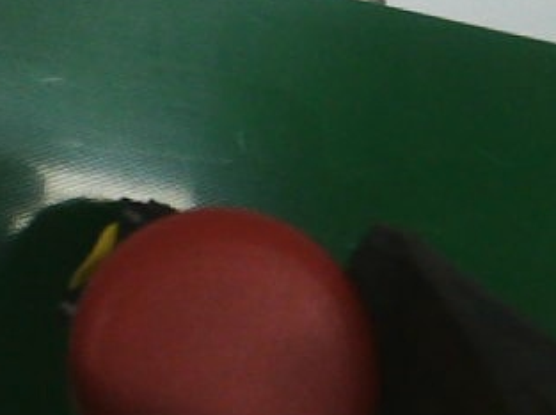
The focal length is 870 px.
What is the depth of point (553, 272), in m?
0.20
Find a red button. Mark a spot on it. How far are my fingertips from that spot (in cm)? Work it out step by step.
Where the fingertips would meet: at (160, 342), depth ≈ 11.6 cm
Red button: at (226, 385), depth ≈ 10.8 cm
Forward = object depth - fingertip depth = 10.8 - 11.6 = -0.8 cm
Right of the fingertips ≈ 0.8 cm
Down from the fingertips ≈ 0.3 cm
Total distance = √(forward² + right² + down²) = √((-0.8)² + 0.8² + 0.3²) = 1.2 cm
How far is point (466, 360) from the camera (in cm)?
8.5
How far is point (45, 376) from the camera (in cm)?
17.8
